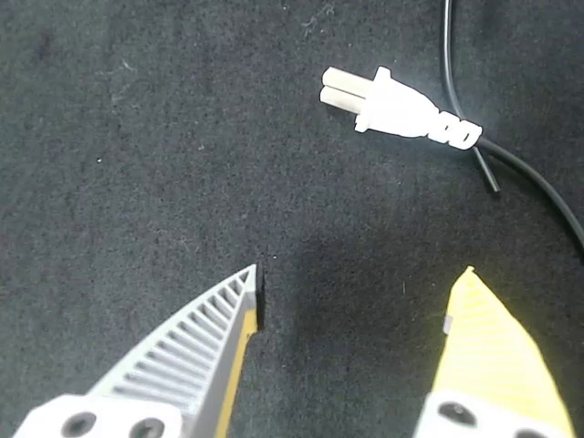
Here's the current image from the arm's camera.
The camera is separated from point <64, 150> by 15.9 cm.
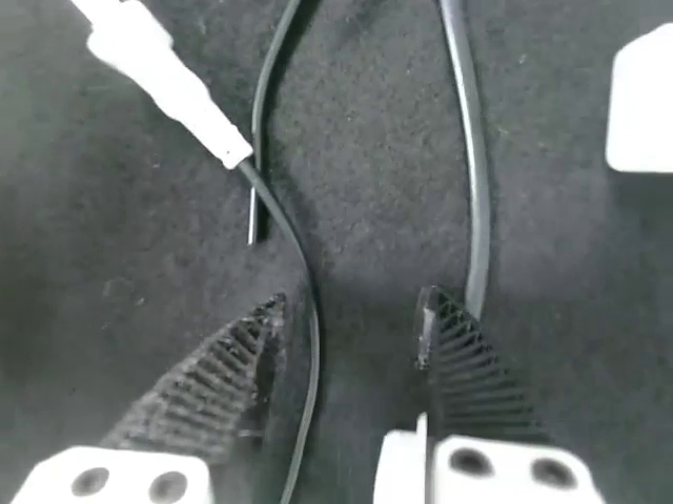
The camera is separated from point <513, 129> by 12.1 cm.
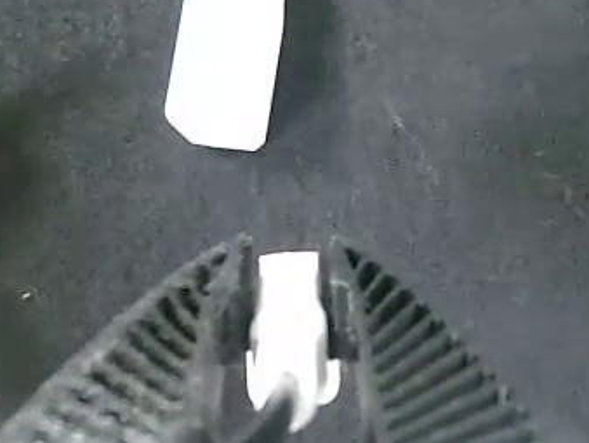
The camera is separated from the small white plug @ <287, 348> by 11.8 cm.
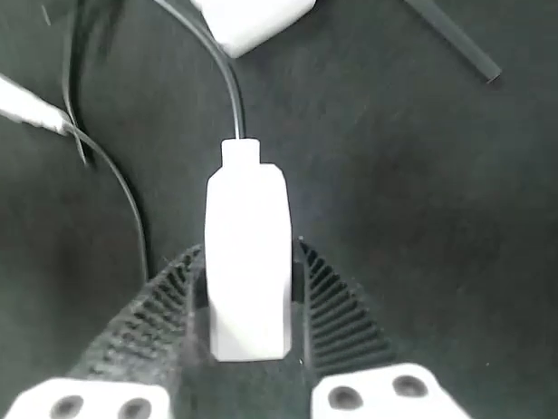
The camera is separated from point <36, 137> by 21.7 cm.
